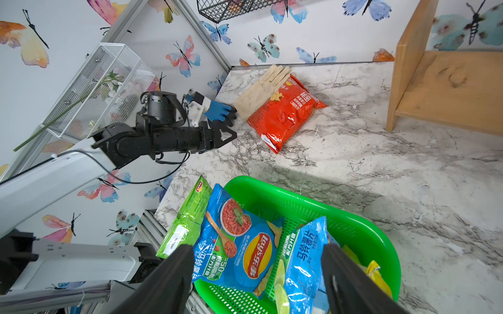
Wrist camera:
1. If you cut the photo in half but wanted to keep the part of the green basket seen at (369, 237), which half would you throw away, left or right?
left
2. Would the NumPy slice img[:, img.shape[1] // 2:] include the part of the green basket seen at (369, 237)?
yes
